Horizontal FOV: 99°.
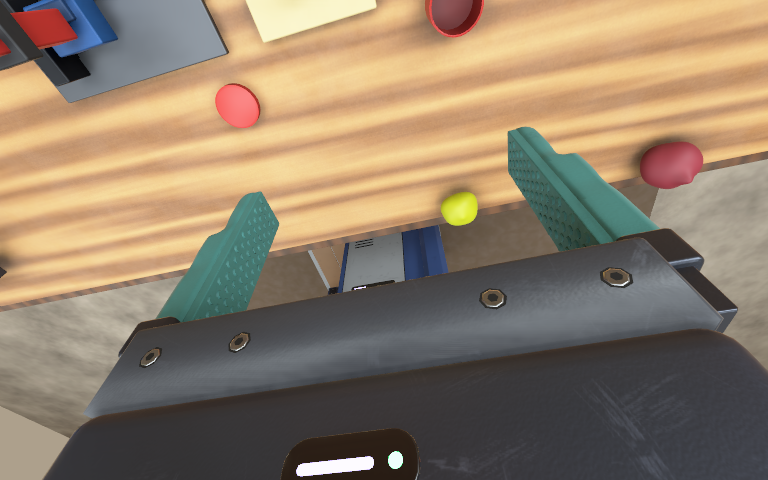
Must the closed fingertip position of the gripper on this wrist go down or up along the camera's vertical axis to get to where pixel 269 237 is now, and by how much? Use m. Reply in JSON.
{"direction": "down", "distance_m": 0.026}

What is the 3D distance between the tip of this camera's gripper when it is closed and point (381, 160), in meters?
0.32

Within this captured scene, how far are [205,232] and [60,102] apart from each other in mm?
235

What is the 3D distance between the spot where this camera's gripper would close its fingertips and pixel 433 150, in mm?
325

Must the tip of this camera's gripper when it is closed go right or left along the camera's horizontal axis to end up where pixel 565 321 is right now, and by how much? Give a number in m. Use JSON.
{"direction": "right", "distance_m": 0.029}

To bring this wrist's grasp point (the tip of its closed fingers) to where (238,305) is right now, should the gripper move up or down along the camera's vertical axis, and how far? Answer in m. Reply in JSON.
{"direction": "down", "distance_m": 0.050}

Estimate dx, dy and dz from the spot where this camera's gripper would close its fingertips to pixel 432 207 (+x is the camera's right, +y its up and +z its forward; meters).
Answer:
(0.076, 0.024, 0.361)

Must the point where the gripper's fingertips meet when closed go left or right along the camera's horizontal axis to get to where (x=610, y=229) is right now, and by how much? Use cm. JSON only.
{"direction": "right", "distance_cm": 5.6}

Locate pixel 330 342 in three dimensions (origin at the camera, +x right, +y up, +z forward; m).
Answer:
(-0.010, -0.019, 0.061)

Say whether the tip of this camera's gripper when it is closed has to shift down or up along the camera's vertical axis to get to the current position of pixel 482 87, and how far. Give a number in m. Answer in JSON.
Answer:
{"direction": "up", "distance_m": 0.159}

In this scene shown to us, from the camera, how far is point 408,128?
1.422ft

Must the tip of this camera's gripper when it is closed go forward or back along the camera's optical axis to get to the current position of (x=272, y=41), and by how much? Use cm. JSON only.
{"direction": "forward", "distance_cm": 22.0}

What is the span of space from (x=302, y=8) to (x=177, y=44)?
0.488ft

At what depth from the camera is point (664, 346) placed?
0.149 ft

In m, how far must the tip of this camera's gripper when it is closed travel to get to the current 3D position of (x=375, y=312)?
0.10

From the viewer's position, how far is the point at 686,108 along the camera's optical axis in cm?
41.7

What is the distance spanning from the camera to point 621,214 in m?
0.08

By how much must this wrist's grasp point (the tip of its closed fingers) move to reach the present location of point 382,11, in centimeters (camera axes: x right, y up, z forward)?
(-0.1, 21.9, 20.3)

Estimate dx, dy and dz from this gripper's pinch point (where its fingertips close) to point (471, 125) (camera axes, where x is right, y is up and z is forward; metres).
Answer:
(0.115, 0.123, 0.280)

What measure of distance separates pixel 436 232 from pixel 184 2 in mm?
588
